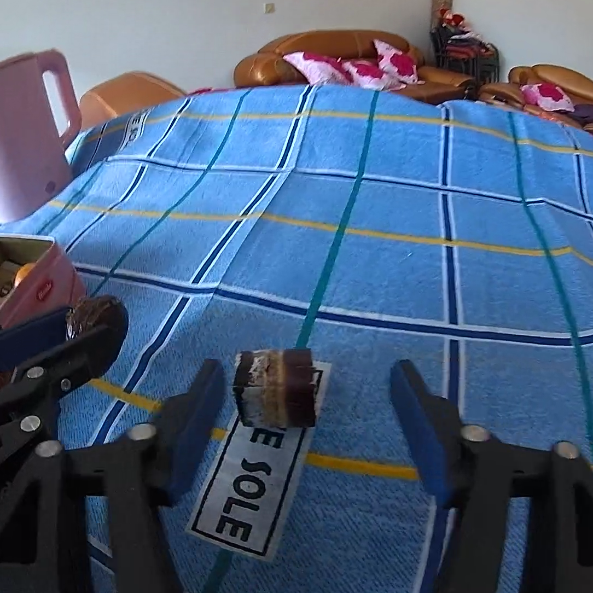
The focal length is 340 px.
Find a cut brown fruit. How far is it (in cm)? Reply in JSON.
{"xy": [276, 387], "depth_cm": 11.7}
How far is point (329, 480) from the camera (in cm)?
11.6
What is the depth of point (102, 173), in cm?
33.2
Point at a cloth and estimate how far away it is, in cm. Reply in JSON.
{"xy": [410, 242], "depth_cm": 22.2}
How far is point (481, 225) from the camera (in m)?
0.23
